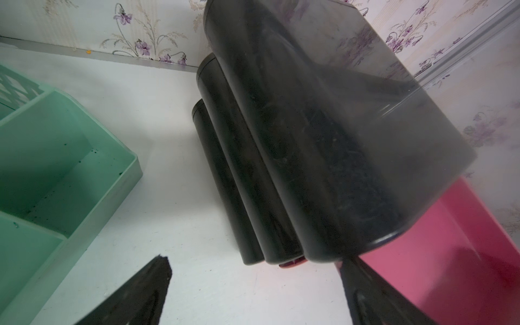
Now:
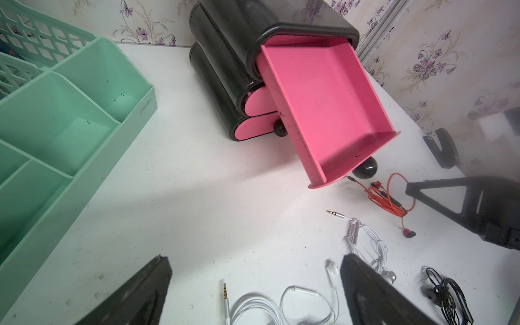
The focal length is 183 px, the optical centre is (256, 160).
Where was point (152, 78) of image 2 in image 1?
[144, 122]
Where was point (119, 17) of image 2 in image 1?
[112, 24]
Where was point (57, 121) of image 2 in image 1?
out of view
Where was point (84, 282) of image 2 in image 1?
out of view
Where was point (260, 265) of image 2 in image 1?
out of view
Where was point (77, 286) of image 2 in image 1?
out of view
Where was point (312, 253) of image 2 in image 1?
out of view
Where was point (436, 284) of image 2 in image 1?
out of view
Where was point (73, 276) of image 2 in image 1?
out of view
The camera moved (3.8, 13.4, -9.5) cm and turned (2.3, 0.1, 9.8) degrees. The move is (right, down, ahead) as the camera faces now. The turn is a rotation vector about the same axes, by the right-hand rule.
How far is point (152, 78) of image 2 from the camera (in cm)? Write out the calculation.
Same point in image 1: (144, 122)
Lens distortion: small, but non-square pixels can throw off triangulation
Depth by eye ≈ 34.8 cm
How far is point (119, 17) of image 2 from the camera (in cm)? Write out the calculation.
Same point in image 1: (112, 24)
Lens distortion: small, but non-square pixels can throw off triangulation
Depth by eye ≈ 36.9 cm
